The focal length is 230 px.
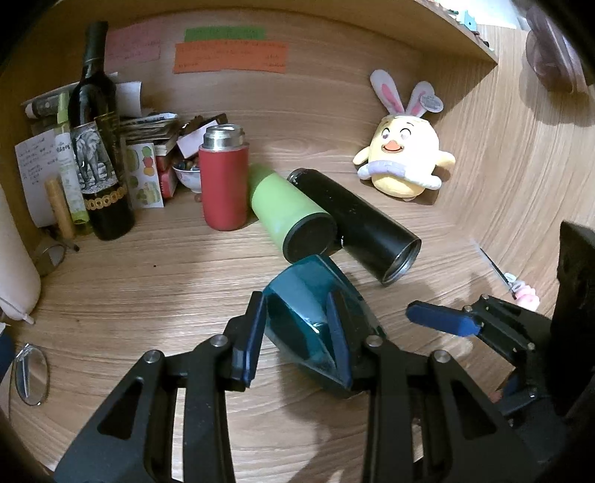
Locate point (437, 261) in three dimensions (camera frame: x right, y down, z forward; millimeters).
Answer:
(205, 32, 287)

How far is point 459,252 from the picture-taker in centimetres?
31.5

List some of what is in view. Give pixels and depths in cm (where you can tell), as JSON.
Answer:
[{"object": "cup", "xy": [301, 315], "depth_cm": 12.7}, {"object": "red flask", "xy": [223, 182], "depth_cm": 24.5}, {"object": "black flask", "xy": [356, 223], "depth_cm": 24.1}, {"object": "wooden desk", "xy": [148, 289], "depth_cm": 19.3}, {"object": "wine bottle", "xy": [98, 148]}, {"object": "yellow plush chick", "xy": [403, 160], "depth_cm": 36.7}]

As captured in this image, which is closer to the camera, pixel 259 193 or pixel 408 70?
pixel 259 193

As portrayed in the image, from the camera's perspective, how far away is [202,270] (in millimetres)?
228

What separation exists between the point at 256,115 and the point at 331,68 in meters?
0.182

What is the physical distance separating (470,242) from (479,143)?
0.641 ft

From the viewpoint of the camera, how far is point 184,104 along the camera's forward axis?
1.070ft

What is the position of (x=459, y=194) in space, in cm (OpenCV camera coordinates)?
(33.2, -9.3, 37.2)

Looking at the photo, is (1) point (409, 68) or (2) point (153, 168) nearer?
(2) point (153, 168)

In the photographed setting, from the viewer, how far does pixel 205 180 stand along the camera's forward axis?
244 millimetres

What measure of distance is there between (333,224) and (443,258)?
200 mm

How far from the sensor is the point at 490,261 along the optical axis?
0.990 feet

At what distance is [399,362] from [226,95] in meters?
0.446

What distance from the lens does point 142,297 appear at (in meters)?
0.184

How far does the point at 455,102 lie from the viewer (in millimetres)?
322

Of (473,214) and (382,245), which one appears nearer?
(382,245)

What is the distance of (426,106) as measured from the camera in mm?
368
